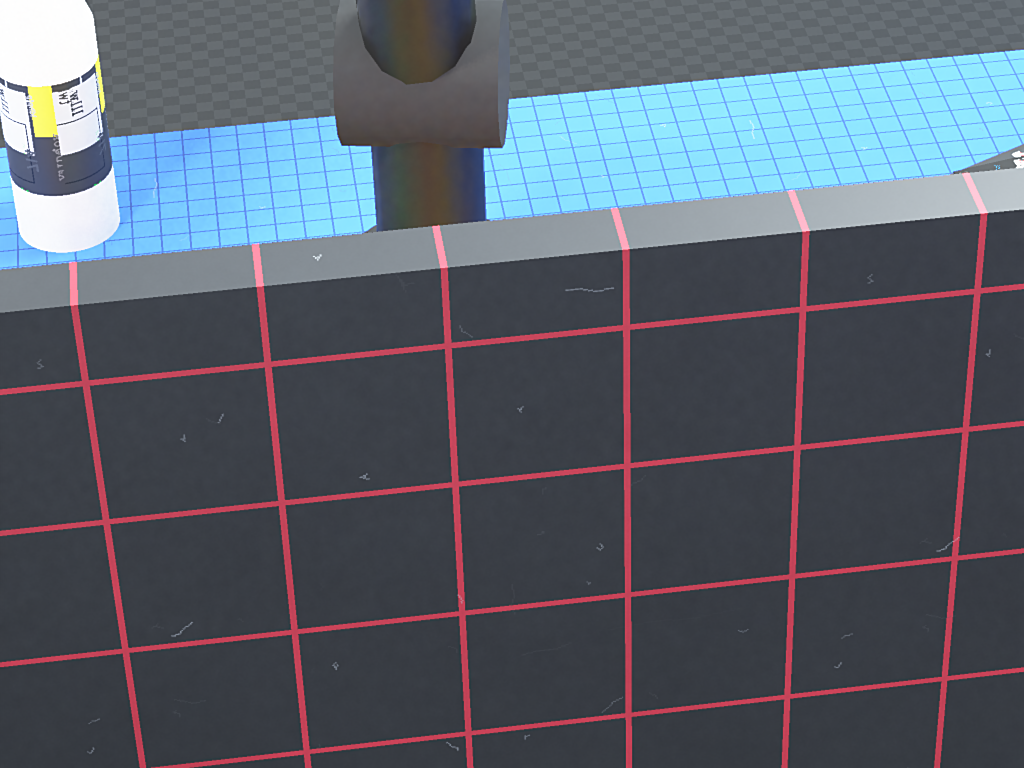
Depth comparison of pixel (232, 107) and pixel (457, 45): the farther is pixel (232, 107).
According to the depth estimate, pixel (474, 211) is 1.61 m from the camera.
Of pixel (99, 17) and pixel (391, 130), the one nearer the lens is pixel (391, 130).
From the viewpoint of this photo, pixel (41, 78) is 1.66 m away.
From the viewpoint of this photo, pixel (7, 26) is 1.65 m away.
